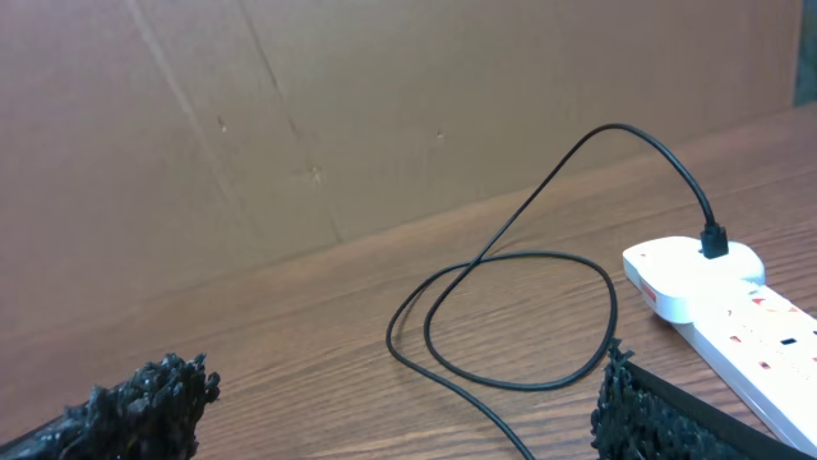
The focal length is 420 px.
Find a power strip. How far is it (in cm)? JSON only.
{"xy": [747, 330], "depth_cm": 25.8}
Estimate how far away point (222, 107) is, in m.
0.586
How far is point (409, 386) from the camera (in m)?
0.348
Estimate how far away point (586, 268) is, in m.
0.404
